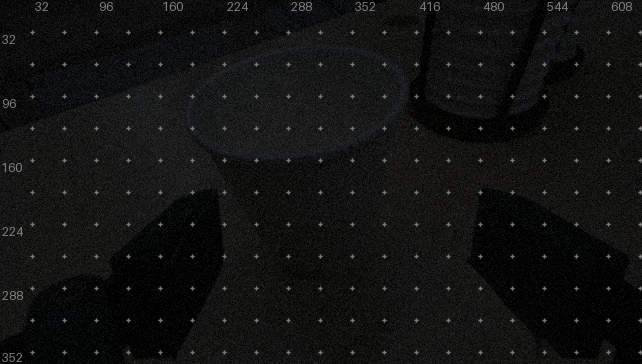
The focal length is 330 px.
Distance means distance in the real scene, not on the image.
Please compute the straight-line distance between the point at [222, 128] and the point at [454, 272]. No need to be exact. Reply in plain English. A string stretched from the point at [222, 128] to the point at [454, 272] would measure 13 cm.
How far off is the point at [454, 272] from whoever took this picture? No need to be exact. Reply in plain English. The range from the camera to the point at [454, 272] is 17 cm.
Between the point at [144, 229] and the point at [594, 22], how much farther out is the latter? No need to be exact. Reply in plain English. The range offset of the point at [594, 22] beyond the point at [144, 229] is 31 cm.
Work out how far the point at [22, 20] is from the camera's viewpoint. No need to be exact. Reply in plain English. The point at [22, 20] is at a depth of 121 cm.
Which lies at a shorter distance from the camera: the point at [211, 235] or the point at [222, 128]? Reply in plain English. Looking at the point at [211, 235] and the point at [222, 128], the camera sits closer to the point at [211, 235].
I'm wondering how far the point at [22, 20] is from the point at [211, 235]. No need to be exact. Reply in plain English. The distance separating the point at [211, 235] and the point at [22, 20] is roughly 167 cm.
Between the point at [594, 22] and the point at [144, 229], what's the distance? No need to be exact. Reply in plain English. The direct distance between the point at [594, 22] and the point at [144, 229] works out to 51 cm.
